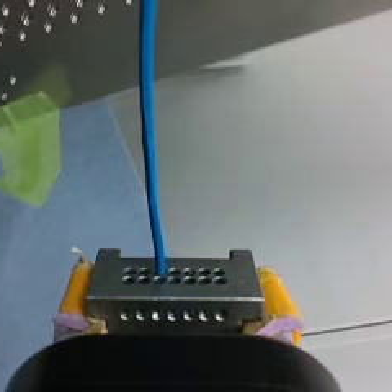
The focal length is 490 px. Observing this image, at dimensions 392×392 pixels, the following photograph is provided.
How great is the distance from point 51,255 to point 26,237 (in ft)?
0.123

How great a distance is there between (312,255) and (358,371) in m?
0.169

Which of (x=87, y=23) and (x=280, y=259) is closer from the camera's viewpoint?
(x=87, y=23)

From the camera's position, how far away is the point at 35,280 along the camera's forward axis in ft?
1.998

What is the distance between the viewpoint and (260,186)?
2.330ft

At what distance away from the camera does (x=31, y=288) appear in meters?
0.612

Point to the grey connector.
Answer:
(172, 283)

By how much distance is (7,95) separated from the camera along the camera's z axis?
14.91 inches

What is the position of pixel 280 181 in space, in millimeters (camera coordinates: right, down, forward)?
(120, -20, 713)

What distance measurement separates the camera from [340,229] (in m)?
0.727

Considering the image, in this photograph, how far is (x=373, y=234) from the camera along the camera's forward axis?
726 mm

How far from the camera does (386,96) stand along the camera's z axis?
69.9 centimetres

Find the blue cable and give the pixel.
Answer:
[147,147]

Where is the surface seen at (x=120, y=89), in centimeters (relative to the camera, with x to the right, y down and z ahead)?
(-5.9, -8.3, 38.0)

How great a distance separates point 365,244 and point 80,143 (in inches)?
17.13

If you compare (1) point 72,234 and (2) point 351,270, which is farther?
(2) point 351,270

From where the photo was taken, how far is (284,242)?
0.722 meters

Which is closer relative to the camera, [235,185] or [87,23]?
[87,23]

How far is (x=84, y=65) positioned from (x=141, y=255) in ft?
1.010
